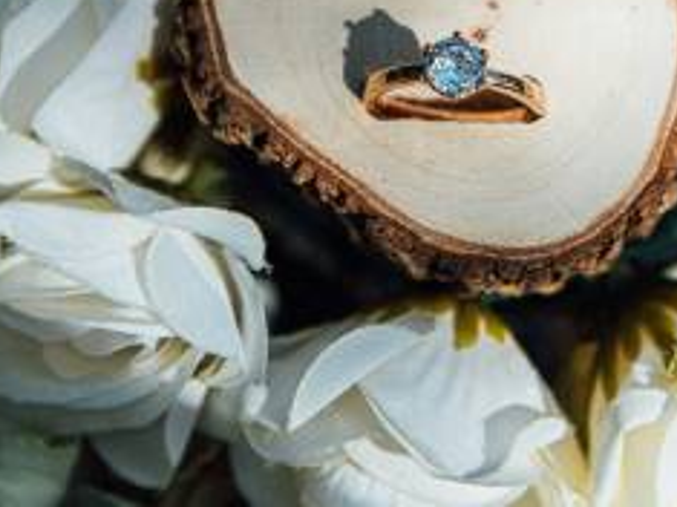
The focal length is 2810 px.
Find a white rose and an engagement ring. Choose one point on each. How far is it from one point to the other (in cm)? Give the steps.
White rose: pixel (90, 298), depth ≈ 29.3 cm
Engagement ring: pixel (453, 87), depth ≈ 28.0 cm
Offset in the image plane ≈ 4.4 cm
Depth offset = 29.3 − 28.0 = 1.3 cm
Total distance = √(offset in the image plane² + depth offset²) = √(4.4² + 1.3²) = 4.6 cm
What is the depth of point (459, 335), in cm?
29.5
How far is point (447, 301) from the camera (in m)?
0.300
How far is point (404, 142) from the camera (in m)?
0.288
